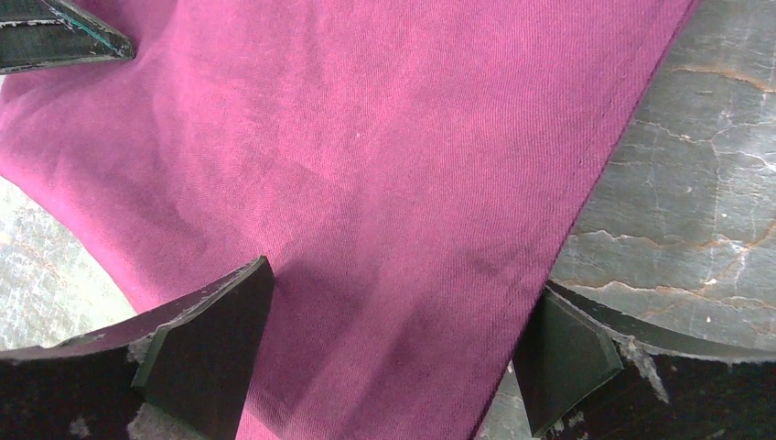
What's the camera's distance to the cloth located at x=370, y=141?
about 151 mm
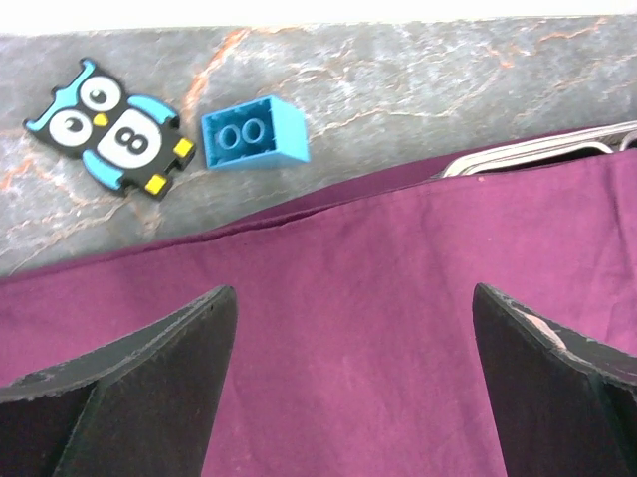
What's the camera's distance to the purple cloth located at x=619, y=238?
about 312 mm
